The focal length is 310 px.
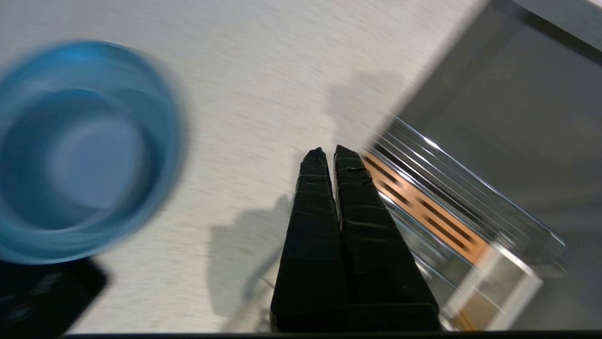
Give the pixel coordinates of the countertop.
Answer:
[261, 70]

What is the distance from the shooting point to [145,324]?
263 mm

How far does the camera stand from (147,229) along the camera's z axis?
0.279 metres

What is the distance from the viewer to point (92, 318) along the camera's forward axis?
0.270 m

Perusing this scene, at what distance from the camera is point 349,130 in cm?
27.6

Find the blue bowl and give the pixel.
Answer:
(76, 151)
